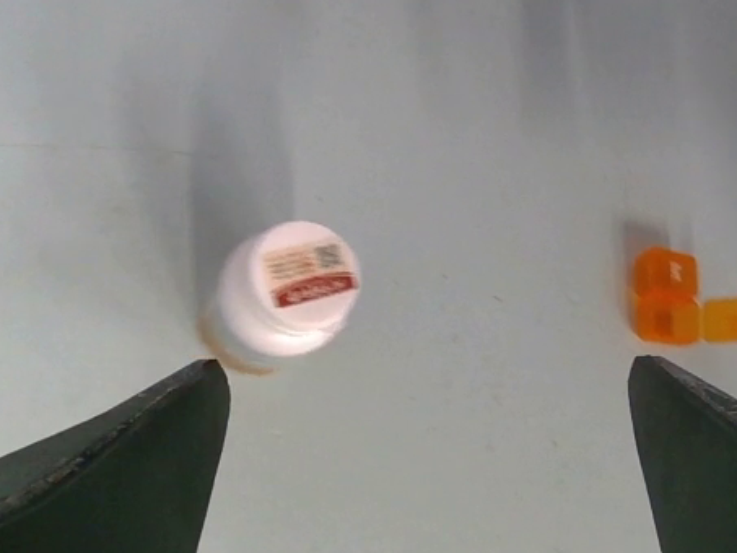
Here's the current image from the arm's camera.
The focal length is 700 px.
ok so the spot at (700, 469) and the spot at (415, 171), which one is further away from the camera in this shot
spot at (415, 171)
what is distance of the spot at (640, 30) to the camera
Measure in centimeters. Roughly is fine. Just the number.
50
Tell me the distance between the camera and the spot at (418, 329). Measure in centimeters. Roughly is fine. Just the number.
38
How far is the spot at (189, 17) from me, looking through this camera (centimeters)? Roughly is fine. Just the number.
38
From where the camera stands, is the spot at (113, 485) or the spot at (93, 358) closer?
spot at (113, 485)
